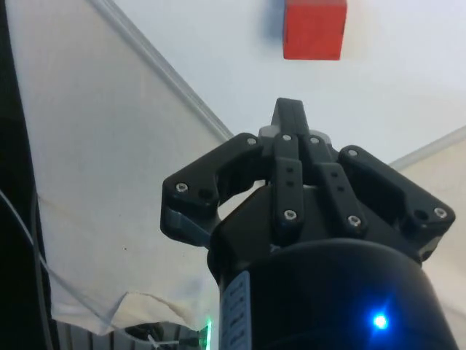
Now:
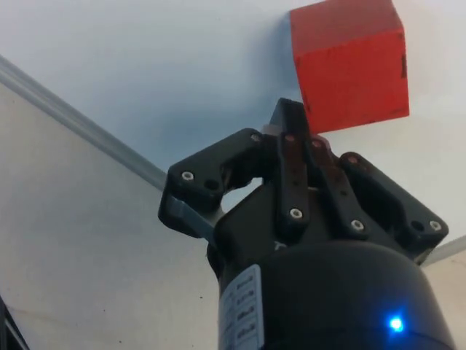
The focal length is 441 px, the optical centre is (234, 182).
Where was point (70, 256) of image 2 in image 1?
[106, 160]
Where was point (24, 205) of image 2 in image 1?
[83, 111]
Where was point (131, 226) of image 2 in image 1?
[159, 136]
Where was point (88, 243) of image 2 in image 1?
[123, 149]
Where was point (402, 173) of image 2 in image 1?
[356, 106]
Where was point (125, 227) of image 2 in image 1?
[155, 137]
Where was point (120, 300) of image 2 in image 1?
[135, 205]
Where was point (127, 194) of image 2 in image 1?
[163, 107]
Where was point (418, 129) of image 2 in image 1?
[368, 73]
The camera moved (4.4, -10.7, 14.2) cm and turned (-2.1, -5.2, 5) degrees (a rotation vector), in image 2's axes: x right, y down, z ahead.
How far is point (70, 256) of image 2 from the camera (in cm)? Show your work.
Match in image 1: (106, 160)
Lens distortion: small
With the camera's turn undone = (106, 160) rotated by (2.1, 5.2, -5) degrees = (146, 154)
Parallax in y = 154 - 256 = -102 px
Pixels from centre = 154 - 182 = -28 px
Depth = (focal length × move down - pixels from centre × move ahead) / parallax = (441 × (-10.7) - (-28) × 14.2) / (-102) = (-4718.7 - (-397.6)) / (-102) = -4321.1 / (-102) = 42.4 cm
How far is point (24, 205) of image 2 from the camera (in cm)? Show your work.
Match in image 1: (83, 111)
Lens distortion: small
With the camera's turn undone = (83, 111) rotated by (2.1, 5.2, -5) degrees = (120, 108)
Parallax in y = 108 - 205 = -97 px
Pixels from centre = 108 - 182 = -74 px
Depth = (focal length × move down - pixels from centre × move ahead) / parallax = (441 × (-10.7) - (-74) × 14.2) / (-97) = (-4718.7 - (-1050.8)) / (-97) = -3667.9 / (-97) = 37.8 cm
